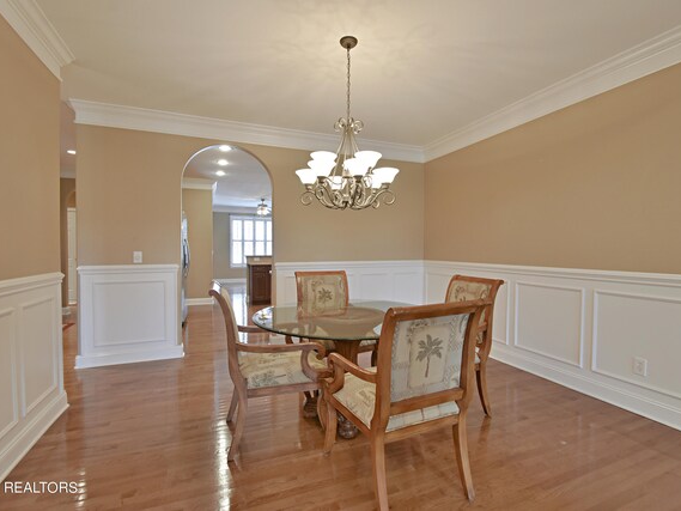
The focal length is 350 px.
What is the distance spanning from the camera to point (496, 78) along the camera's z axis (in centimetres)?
287

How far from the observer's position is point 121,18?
7.25ft

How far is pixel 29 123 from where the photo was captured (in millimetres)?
2204

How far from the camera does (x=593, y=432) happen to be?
2.22 m

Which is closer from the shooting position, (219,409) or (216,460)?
(216,460)

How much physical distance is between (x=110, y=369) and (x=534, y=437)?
3.67m

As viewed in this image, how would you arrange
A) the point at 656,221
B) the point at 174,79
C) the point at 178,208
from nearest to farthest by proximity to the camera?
the point at 656,221 → the point at 174,79 → the point at 178,208

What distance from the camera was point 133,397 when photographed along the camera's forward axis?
2.85 metres

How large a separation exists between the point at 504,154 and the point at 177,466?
377 cm

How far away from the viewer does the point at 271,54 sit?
8.37 ft

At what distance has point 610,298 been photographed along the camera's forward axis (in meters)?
2.64

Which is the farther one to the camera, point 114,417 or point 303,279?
point 303,279

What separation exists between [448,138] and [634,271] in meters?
2.54

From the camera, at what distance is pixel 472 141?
13.2 ft

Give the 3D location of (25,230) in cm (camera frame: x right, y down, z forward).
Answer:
(-186, -15, 217)

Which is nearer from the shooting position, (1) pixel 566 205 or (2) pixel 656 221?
(2) pixel 656 221

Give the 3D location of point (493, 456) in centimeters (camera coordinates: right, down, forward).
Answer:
(88, 114, 198)

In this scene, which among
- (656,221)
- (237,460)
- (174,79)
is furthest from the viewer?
(174,79)

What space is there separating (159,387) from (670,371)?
3837 millimetres

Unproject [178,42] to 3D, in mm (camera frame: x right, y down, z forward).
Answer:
(-1089, -1443, 2440)

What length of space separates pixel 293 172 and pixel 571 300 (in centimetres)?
320

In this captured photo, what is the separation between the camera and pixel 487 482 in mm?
1768

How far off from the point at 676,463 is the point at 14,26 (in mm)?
4411
